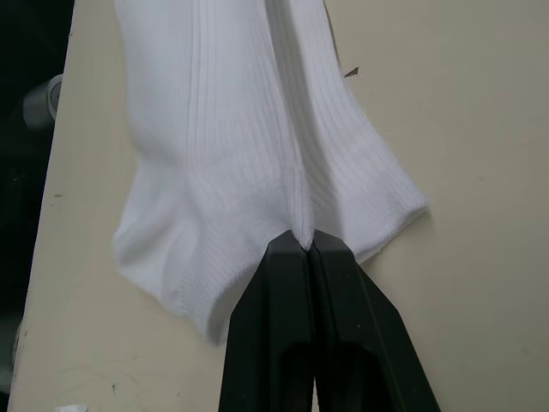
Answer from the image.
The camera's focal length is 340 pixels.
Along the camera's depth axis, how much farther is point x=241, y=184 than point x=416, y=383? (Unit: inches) 2.4 inches
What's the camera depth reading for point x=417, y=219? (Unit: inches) 4.6 inches
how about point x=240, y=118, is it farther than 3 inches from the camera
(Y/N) Y
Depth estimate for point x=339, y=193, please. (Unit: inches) 4.5 inches
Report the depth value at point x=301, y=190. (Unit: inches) 3.9 inches
